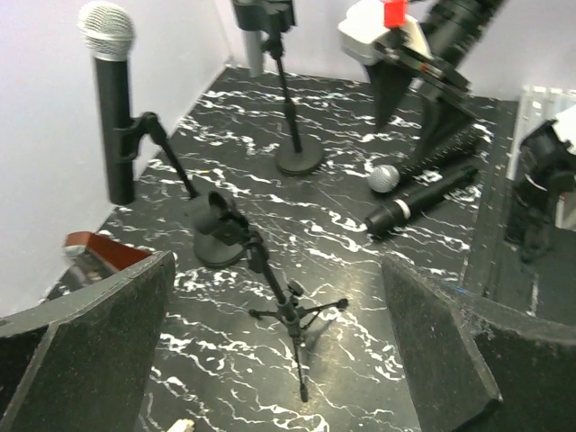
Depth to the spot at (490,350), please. 7.3 cm.
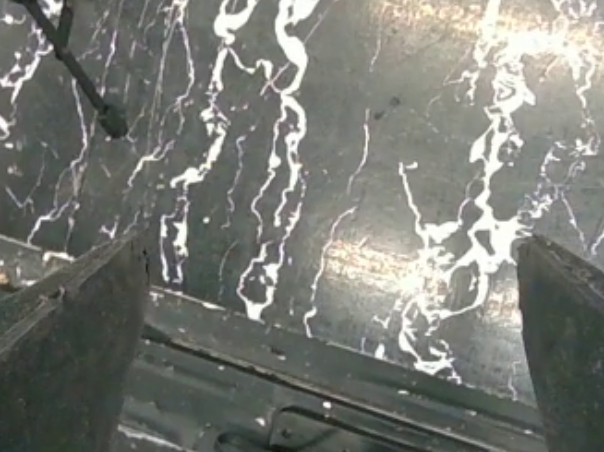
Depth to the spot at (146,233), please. 48.8 cm.
